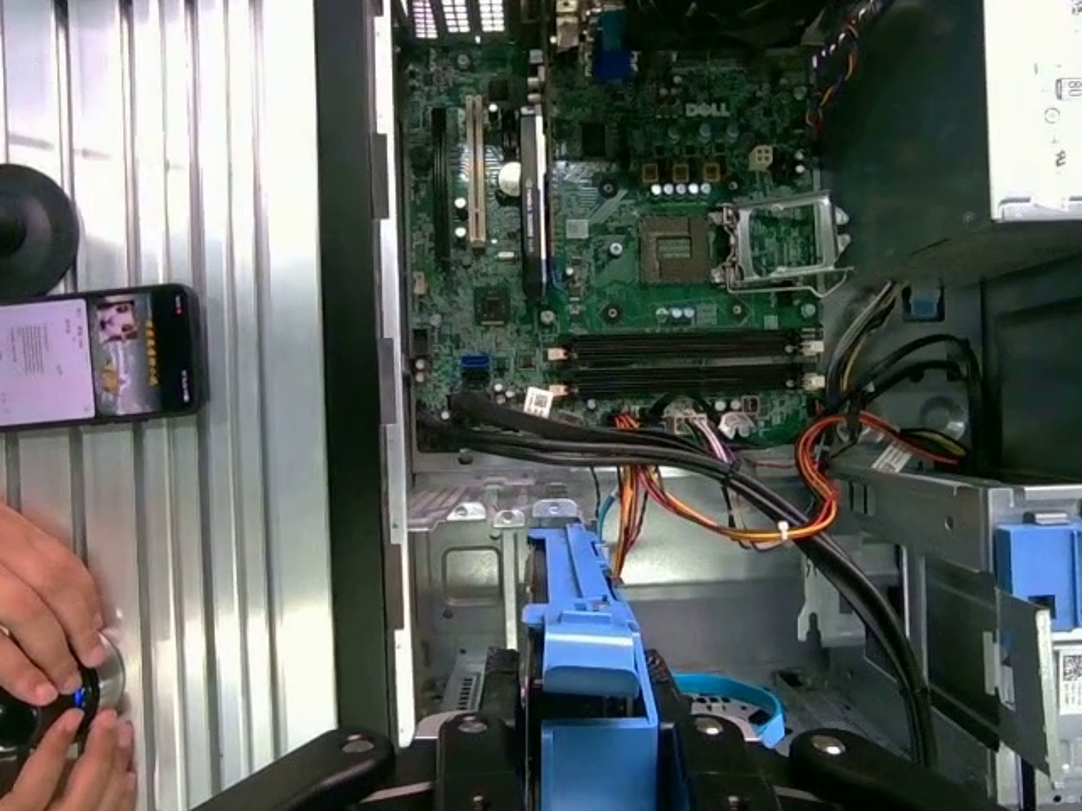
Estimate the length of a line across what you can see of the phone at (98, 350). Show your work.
Real span ≈ 7.9 cm
Edges: (93, 290), (104, 421)
Span in pixels = √((104 - 93)² + (421 - 290)²) = 131 px
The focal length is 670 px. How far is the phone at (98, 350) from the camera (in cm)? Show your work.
Depth = focal length × real span / span in pixels = 670 × 7.9 / 131 = 40.4 cm
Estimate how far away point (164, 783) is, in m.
0.41
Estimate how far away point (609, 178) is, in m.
0.40
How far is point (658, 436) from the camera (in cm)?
34.1
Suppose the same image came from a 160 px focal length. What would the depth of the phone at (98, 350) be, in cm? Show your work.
Depth = focal length × real span / span in pixels = 160 × 7.9 / 131 = 9.6 cm
